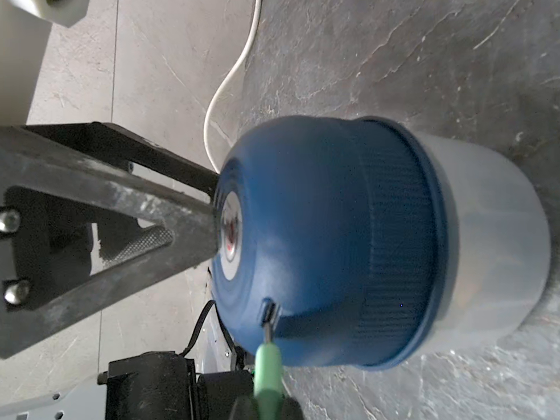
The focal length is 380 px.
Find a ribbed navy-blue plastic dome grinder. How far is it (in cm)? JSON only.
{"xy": [334, 246], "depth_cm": 10.6}
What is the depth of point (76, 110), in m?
0.559
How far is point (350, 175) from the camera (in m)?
0.113
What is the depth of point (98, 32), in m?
0.545
